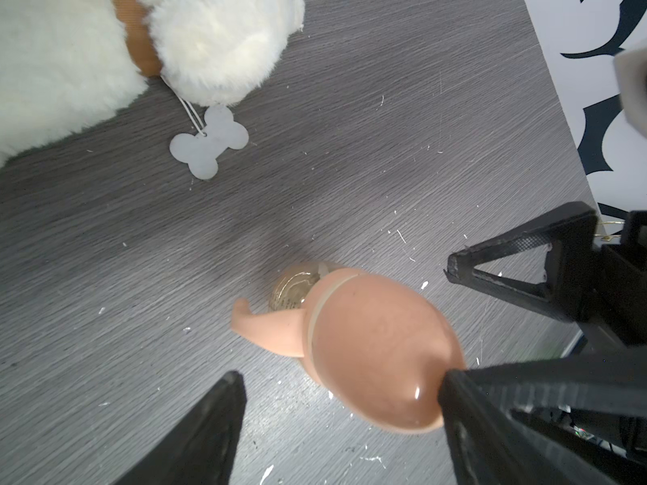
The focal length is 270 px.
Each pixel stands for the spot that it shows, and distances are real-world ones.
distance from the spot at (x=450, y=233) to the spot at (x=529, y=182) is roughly 16.8 centimetres
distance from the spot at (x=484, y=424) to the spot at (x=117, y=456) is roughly 23.1 centimetres
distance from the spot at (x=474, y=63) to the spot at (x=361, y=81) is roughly 18.1 centimetres
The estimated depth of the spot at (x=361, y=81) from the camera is 27.1 centimetres.
